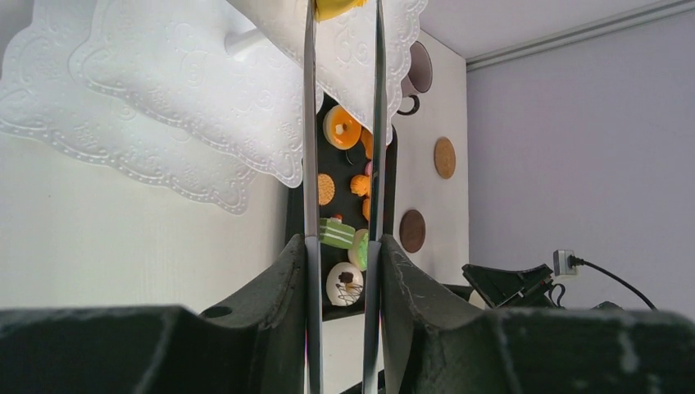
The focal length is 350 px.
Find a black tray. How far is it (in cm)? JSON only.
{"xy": [333, 164], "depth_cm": 57.6}
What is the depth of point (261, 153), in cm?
32.1
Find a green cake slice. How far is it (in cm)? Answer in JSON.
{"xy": [336, 233], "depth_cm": 53.6}
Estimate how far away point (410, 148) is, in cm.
74.5
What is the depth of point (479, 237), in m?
0.975
